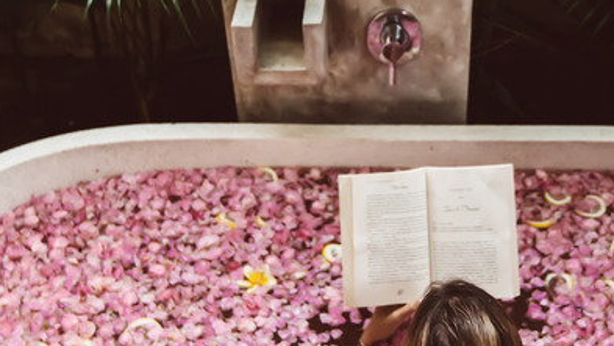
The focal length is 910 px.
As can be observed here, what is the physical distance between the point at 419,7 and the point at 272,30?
388 mm

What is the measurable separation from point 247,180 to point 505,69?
1.10m

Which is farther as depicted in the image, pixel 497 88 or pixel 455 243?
pixel 497 88

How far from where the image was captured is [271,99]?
2352 millimetres

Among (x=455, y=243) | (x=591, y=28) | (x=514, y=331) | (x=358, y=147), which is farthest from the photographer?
(x=591, y=28)

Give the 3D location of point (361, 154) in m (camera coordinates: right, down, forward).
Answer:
(0.14, -0.05, 2.33)

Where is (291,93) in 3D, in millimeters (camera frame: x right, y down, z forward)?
(-37, -202, 2333)

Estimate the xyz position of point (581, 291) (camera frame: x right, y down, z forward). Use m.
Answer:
(0.67, 0.29, 2.15)

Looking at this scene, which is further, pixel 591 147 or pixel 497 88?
pixel 497 88

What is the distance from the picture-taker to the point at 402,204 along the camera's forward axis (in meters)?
1.95

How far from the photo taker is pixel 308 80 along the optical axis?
7.22 ft

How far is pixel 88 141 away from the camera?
2357mm

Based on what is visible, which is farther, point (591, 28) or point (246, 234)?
point (591, 28)

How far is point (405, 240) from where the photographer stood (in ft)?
6.34

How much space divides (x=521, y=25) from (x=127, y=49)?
1.15 meters

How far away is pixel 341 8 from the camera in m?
2.16

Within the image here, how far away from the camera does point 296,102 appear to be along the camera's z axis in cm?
235

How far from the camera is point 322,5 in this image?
82.9 inches

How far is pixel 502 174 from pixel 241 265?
0.71m

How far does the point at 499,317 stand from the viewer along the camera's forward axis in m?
1.42

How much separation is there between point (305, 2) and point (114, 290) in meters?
0.83

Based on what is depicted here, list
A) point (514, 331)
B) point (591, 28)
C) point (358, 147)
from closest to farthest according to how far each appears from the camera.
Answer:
point (514, 331) → point (358, 147) → point (591, 28)

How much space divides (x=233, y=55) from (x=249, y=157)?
311mm
